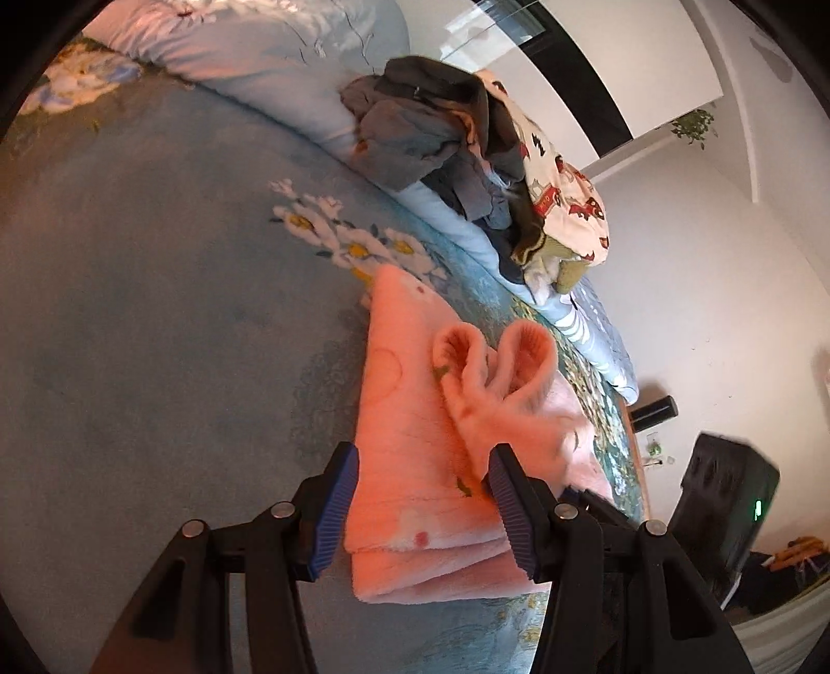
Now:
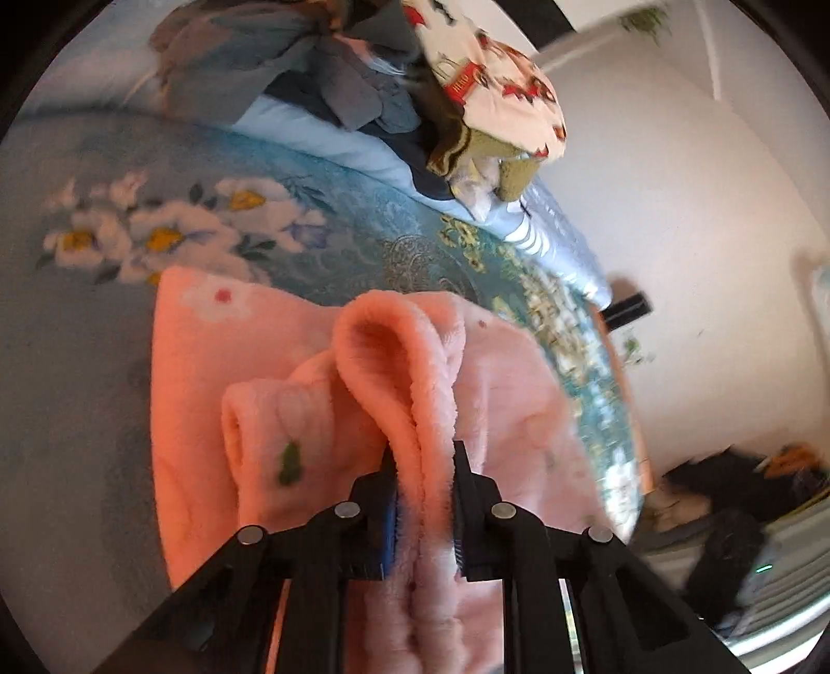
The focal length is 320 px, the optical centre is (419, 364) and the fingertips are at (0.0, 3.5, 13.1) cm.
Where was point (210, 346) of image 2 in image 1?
[415, 311]
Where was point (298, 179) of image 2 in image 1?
[429, 244]
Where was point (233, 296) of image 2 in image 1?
[425, 292]
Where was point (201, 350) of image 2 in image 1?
[411, 311]
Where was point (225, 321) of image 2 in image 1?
[423, 303]
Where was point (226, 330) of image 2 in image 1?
[422, 307]
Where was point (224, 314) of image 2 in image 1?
[422, 299]
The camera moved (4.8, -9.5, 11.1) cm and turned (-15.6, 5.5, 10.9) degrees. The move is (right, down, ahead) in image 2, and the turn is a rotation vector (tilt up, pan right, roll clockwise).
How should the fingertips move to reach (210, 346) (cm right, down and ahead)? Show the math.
Match in image 1: (415, 311)
Lens distortion: too large to triangulate
Estimated depth ≈ 11.4 cm
Right of the camera ≈ -8.9 cm
Down from the camera ≈ -0.8 cm
From the fingertips = (right, down, depth) − fingertips = (-8.9, -0.8, 11.4) − (0.0, 3.5, 13.1) = (-8.9, -4.3, -1.7) cm
Would the fingertips close on that exact spot? no
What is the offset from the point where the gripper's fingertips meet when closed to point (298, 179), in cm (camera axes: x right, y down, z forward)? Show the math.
Match in image 1: (429, 244)
Lens distortion: too large to triangulate
Estimated depth ≈ 24.4 cm
Right of the camera ≈ -11.3 cm
Down from the camera ≈ -17.1 cm
From the fingertips = (right, down, depth) − fingertips = (-11.3, -17.1, 24.4) − (0.0, 3.5, 13.1) = (-11.3, -20.6, 11.3) cm
Would the fingertips close on that exact spot? no
